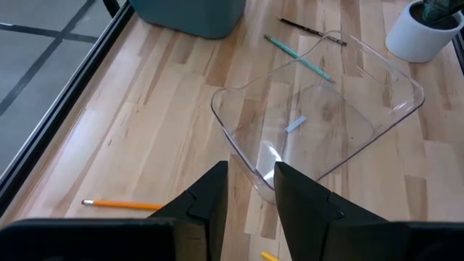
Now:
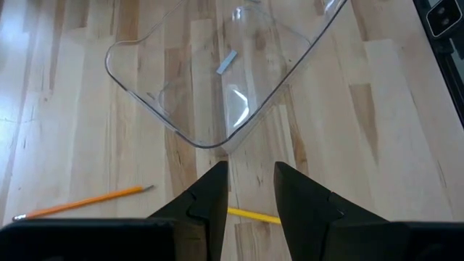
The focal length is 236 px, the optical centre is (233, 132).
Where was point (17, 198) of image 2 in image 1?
[89, 184]
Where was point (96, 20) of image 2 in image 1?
[195, 61]
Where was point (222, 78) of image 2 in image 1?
[289, 136]
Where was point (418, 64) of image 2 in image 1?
out of view
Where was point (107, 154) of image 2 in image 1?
[174, 171]
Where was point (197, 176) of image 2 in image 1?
[247, 216]
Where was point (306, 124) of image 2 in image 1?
[357, 199]
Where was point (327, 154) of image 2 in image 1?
hidden
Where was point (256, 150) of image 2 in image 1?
hidden
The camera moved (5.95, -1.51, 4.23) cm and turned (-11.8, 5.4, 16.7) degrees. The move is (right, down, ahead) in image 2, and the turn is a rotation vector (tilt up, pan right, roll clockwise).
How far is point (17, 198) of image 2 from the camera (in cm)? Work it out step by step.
In image 1: (89, 184)
Lens distortion: small
Without the rotation = (89, 184) rotated by (11.8, -5.4, -16.7) degrees = (79, 180)
Disparity in x = 79 − 17 = 62 px
Pixels from centre = 79 − 233 = -154 px
Depth = (focal length × move right − pixels from centre × move ahead) / disparity = (236 × 5.95 − (-154) × 4.23) / 62 = (1404.2 − (-651.42)) / 62 = 2055.62 / 62 = 33.2 cm
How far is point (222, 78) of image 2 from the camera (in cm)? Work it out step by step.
In image 1: (289, 136)
Lens distortion: small
Without the rotation = (289, 136) rotated by (11.8, -5.4, -16.7) degrees = (259, 75)
Disparity in x = 259 − 222 = 37 px
Pixels from centre = 259 − 233 = 26 px
Depth = (focal length × move right − pixels from centre × move ahead) / disparity = (236 × 5.95 − 26 × 4.23) / 37 = (1404.2 − 109.98) / 37 = 1294.22 / 37 = 35.0 cm
